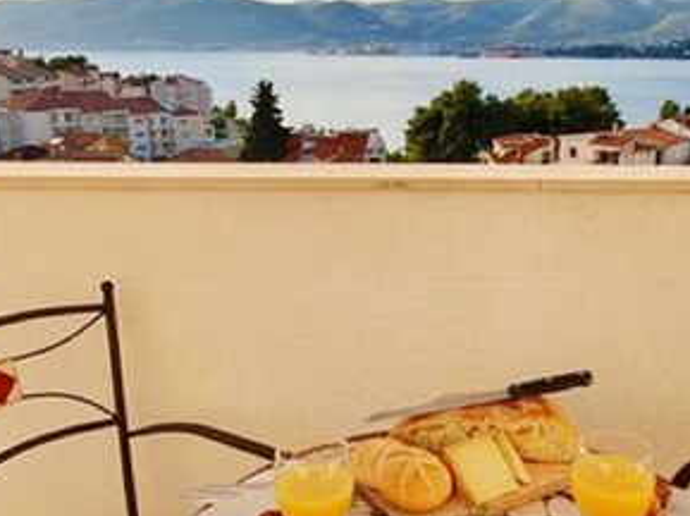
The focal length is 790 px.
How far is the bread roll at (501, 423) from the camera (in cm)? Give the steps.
Opposite edges: (393, 431), (576, 431)
Real size parallel to the image plane ≈ 27.6 cm
Size in the image = 576 − 393 = 183 px
Depth = focal length × real size ÷ size in the image = 790 × 27.6 ÷ 183 = 119.1 cm
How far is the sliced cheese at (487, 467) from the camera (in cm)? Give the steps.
Opposite edges: (463, 438), (491, 508)
Real size parallel to the image plane ≈ 10.7 cm
Size in the image = √((491 − 463)² + (508 − 438)²) = 75 px
Depth = focal length × real size ÷ size in the image = 790 × 10.7 ÷ 75 = 112.7 cm
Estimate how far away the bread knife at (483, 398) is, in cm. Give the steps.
Opposite edges: (365, 419), (594, 378)
Real size parallel to the image plane ≈ 38.1 cm
Size in the image = √((594 − 365)² + (419 − 378)²) = 233 px
Depth = focal length × real size ÷ size in the image = 790 × 38.1 ÷ 233 = 129.2 cm
